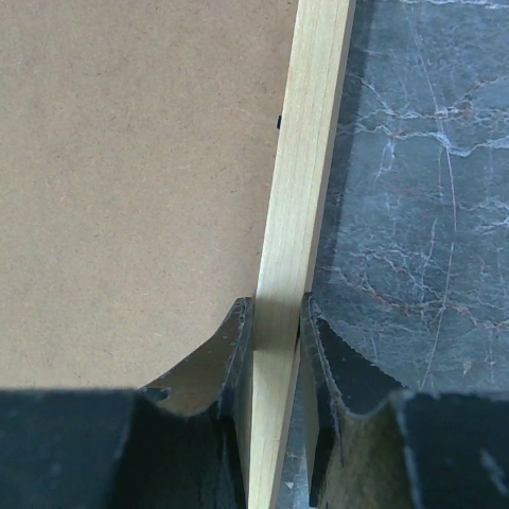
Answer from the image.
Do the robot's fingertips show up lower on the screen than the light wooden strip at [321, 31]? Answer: Yes.
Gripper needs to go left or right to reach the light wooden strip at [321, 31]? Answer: It's right for the light wooden strip at [321, 31].
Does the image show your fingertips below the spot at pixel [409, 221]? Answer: Yes.
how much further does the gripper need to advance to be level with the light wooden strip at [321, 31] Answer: About 56 mm along the axis.
